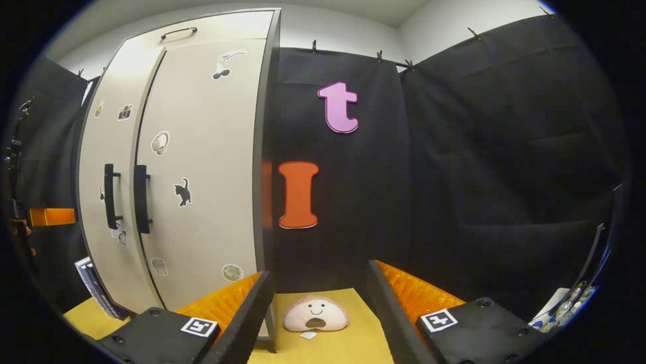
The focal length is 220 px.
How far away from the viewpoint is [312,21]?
135.2 centimetres

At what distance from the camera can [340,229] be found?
968 mm

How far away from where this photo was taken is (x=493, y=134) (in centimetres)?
64.9

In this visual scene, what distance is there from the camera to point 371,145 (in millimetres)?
1031

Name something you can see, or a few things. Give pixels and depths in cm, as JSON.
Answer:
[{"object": "plush toy", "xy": [316, 314], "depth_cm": 59.8}]

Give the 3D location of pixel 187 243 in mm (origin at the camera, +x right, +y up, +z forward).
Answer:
(-251, -131, 322)

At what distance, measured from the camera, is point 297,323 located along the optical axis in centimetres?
58.9

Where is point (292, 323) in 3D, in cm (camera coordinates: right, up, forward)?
(-10.1, -57.0, 59.1)

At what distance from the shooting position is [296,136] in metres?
0.952

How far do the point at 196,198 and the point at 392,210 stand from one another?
0.914 meters

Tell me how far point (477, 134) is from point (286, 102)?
0.910 m

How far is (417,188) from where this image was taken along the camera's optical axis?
40.81 inches

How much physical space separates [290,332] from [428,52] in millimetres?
2236

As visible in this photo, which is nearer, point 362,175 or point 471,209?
point 471,209

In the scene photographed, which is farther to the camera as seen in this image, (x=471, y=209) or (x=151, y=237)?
(x=471, y=209)

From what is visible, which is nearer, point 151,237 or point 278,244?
point 151,237

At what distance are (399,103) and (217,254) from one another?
118.7 centimetres

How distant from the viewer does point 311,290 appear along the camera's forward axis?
93.3cm
